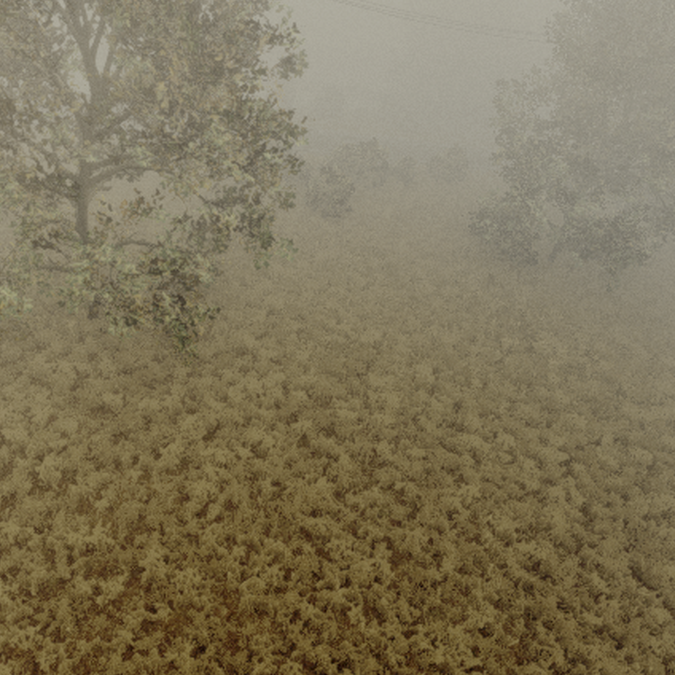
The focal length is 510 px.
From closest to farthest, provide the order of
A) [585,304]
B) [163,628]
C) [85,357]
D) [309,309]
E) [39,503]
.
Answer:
[163,628], [39,503], [85,357], [309,309], [585,304]

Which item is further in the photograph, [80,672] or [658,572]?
[658,572]

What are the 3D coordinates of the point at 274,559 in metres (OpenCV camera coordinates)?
(-1.41, 4.82, 11.10)

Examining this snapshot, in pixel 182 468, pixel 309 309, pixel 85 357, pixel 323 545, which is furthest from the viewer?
pixel 309 309

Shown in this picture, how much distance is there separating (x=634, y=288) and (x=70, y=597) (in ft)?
99.8

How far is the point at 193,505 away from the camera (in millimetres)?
11323

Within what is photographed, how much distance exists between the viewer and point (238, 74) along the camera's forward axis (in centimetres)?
1135

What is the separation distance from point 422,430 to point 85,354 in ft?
33.9

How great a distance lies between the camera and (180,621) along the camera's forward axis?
9567 millimetres

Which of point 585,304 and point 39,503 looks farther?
point 585,304

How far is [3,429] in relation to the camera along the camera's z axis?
1151 centimetres

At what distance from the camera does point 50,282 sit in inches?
533

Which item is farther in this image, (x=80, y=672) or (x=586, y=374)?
(x=586, y=374)

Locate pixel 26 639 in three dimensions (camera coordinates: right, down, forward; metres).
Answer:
(-5.50, 5.31, 8.64)

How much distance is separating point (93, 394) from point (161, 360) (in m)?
2.75

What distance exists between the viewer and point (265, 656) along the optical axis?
9.18 meters

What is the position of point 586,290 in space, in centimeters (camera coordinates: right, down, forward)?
(1280, -248, 2763)

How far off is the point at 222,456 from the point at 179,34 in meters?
9.37

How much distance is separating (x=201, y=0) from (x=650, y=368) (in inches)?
829
